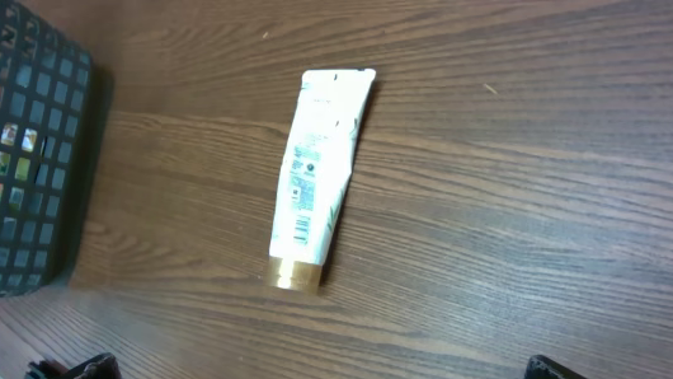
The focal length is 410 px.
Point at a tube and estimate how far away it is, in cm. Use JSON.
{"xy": [319, 153], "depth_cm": 37.2}
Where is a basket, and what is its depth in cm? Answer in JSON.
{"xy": [3, 70], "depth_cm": 46.9}
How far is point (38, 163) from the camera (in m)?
0.518
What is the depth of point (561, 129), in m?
0.314
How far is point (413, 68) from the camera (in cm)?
38.2
